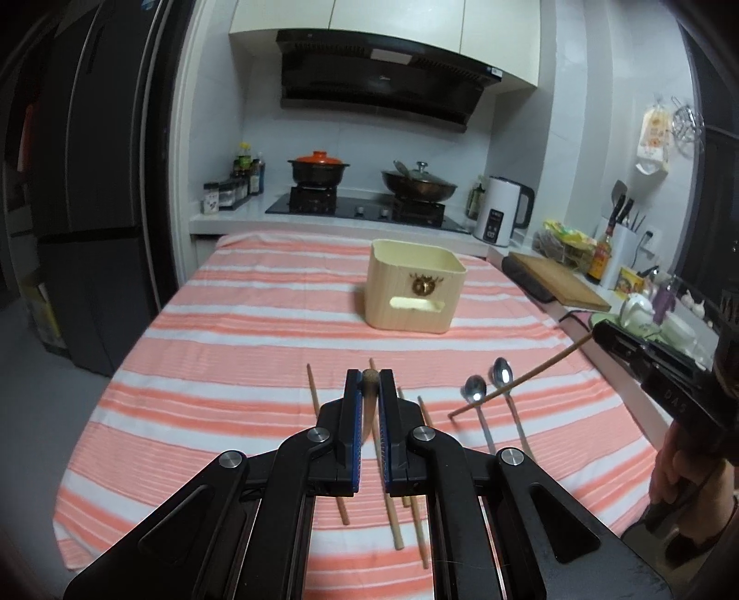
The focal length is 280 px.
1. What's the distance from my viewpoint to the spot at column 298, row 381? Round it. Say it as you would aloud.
thirty-seven centimetres
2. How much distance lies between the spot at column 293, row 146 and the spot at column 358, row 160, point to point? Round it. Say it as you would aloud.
thirty-three centimetres
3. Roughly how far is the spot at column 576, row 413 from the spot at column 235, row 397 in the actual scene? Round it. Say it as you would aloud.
fifty-two centimetres
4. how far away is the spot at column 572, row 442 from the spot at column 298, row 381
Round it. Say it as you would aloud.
forty-one centimetres
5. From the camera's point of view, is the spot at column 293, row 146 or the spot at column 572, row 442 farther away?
the spot at column 293, row 146
